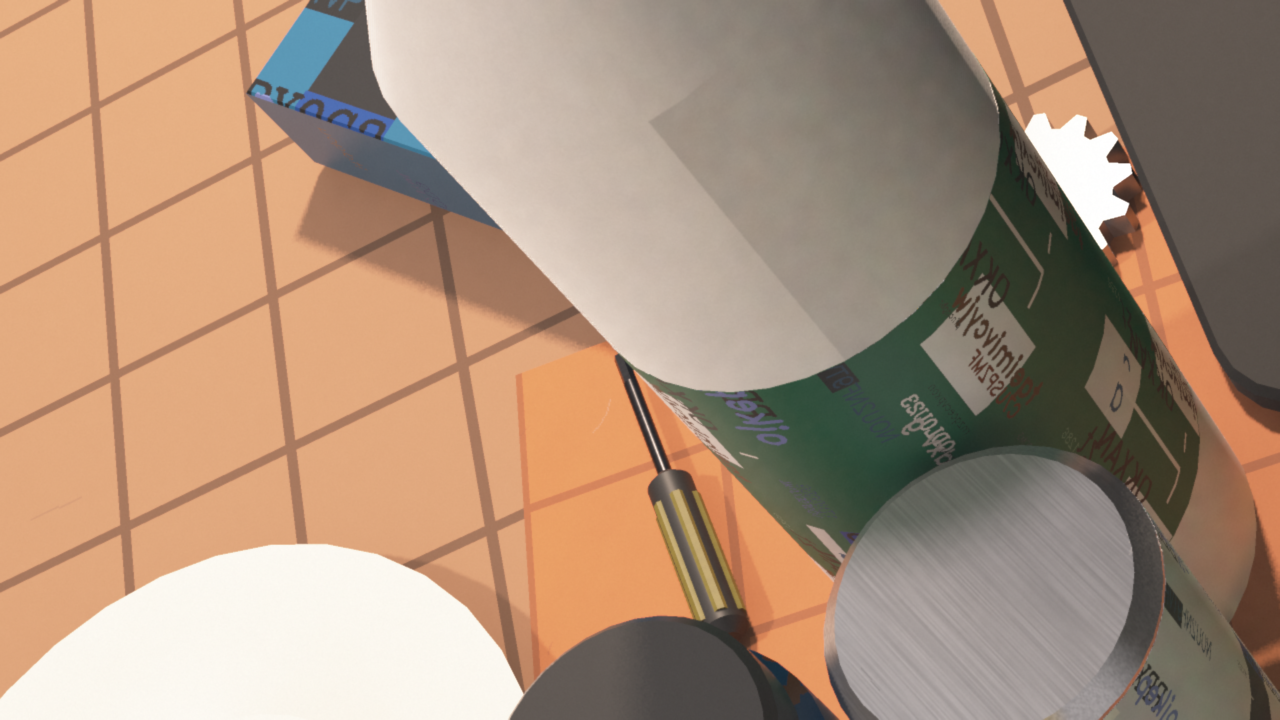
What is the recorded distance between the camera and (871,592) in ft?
1.727

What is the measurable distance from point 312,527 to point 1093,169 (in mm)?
234

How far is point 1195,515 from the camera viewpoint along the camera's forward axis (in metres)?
0.604

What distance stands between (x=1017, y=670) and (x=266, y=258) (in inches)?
15.41

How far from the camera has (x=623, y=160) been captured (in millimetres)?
463

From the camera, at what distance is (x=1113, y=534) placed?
1.667ft

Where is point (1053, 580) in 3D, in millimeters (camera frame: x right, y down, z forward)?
(74, 39, 509)

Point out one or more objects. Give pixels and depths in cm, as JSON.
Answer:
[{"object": "screwdriver", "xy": [687, 528], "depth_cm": 69.6}]

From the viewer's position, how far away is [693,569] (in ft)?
2.261

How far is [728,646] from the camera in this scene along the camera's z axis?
520 millimetres

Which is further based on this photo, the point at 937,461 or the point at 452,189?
the point at 452,189

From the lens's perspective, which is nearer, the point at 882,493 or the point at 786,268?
the point at 786,268

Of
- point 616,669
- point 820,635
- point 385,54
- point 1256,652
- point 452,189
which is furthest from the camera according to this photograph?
point 452,189

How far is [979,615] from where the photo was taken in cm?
51.3

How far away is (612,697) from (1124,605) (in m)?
0.096

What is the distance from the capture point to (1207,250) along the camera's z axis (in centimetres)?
66.8

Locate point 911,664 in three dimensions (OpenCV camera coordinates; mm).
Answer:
(49, 55, 514)

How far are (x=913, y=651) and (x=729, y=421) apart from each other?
0.184ft
